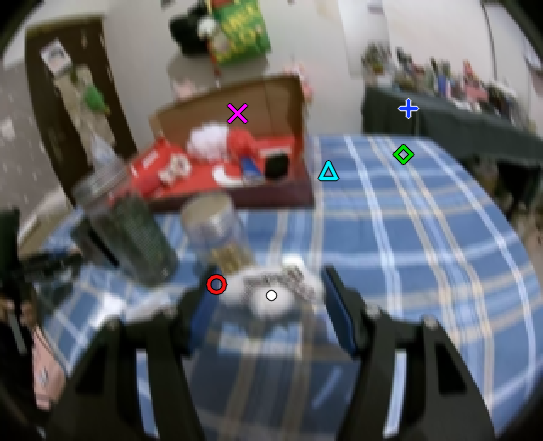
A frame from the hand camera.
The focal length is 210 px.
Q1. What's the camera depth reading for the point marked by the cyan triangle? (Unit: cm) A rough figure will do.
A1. 30 cm

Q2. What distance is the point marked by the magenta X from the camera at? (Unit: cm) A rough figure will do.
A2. 42 cm

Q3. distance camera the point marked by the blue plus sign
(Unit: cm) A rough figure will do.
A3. 54 cm

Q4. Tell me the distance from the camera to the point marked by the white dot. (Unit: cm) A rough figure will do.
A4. 10 cm

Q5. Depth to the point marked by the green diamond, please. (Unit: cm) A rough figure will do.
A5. 30 cm

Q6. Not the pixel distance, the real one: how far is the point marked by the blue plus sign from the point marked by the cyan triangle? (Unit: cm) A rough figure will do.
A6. 57 cm

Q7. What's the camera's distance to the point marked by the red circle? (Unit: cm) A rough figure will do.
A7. 11 cm

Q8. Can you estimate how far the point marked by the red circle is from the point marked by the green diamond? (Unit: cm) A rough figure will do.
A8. 35 cm

